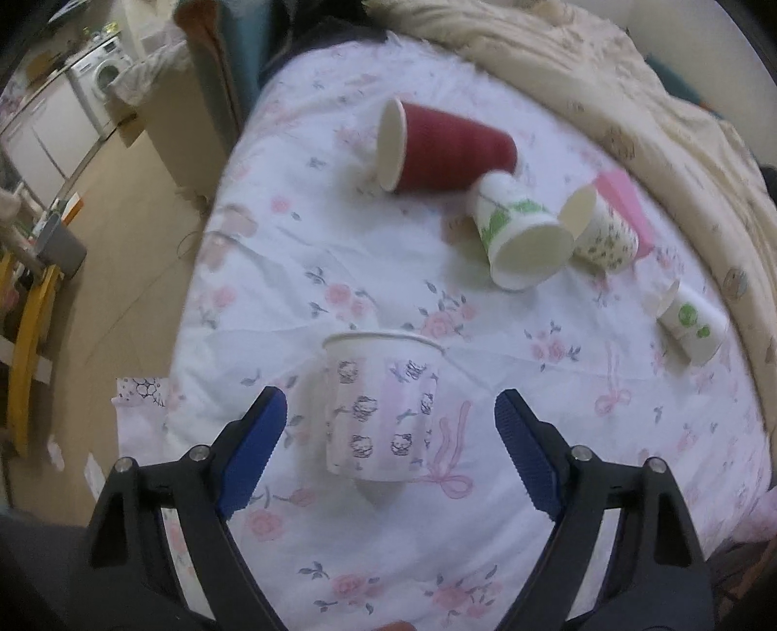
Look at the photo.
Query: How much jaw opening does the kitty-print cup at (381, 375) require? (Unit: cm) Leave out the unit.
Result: 5
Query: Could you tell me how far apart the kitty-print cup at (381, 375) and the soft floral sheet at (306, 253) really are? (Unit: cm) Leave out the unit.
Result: 13
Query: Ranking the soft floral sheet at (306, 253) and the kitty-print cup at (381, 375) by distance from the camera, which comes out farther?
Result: soft floral sheet
